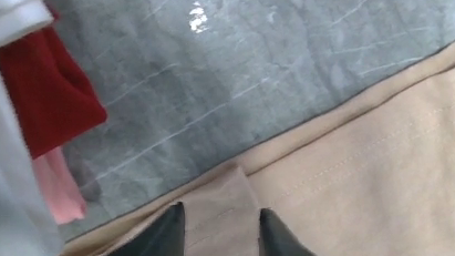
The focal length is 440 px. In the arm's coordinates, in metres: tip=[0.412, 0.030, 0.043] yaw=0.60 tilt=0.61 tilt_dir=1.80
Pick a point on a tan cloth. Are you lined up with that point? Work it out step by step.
Tan cloth: pixel (443, 185)
Where the gripper would land if it went straight down: (207, 187)
Gap right in the picture ≈ 0.109 m
Gap up in the picture ≈ -0.007 m
Picture right, in the arm's axes = (cos(yaw), sin(yaw)) = (cos(0.60), sin(0.60)) = (0.825, 0.565)
Picture up, in the arm's axes = (-sin(yaw), cos(yaw)) = (-0.565, 0.825)
Move = gap right · picture right + gap up · picture up = 0.109 · (0.825, 0.565) + (-0.007) · (-0.565, 0.825) = (0.094, 0.056) m
New position = tip + move = (0.412, 0.030) + (0.094, 0.056) = (0.506, 0.086) m
Length of the move = √(0.094² + 0.056²) = 0.109 m
Lined up (within 0.02 m)? 0.109 ≥ 0.02, so no
